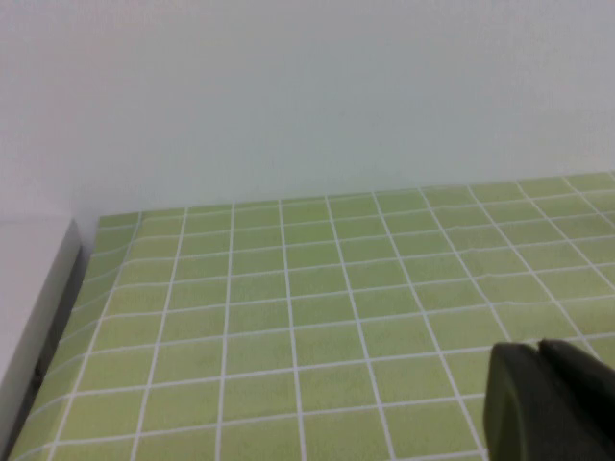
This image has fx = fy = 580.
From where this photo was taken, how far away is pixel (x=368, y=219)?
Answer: 0.63m
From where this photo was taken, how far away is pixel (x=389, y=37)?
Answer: 0.57m
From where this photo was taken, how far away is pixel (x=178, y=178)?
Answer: 0.64m
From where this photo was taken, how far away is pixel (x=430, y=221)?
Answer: 0.61m
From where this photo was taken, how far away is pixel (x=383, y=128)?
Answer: 0.62m
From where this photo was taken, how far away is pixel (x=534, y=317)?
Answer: 0.47m
